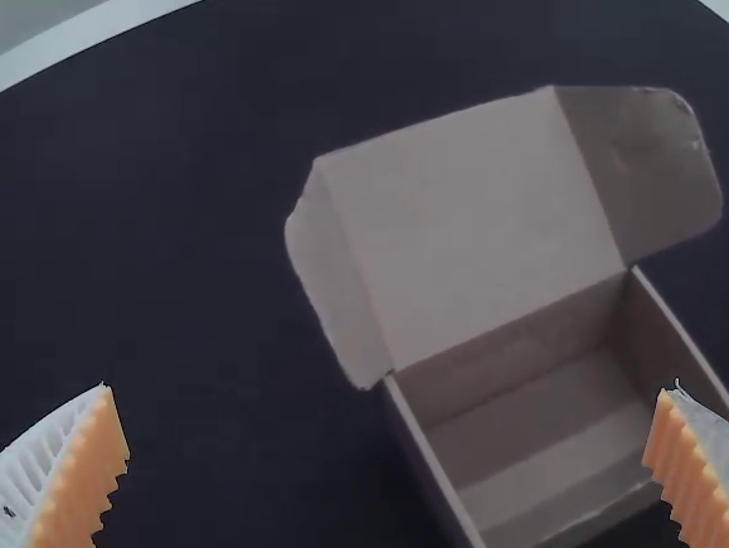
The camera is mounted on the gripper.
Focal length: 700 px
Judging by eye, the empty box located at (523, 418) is 45.0 centimeters from the camera.
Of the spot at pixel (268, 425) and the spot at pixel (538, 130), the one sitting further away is the spot at pixel (268, 425).
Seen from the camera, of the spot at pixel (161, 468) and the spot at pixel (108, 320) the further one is the spot at pixel (108, 320).
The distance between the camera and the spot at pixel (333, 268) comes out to 34.2 centimeters.
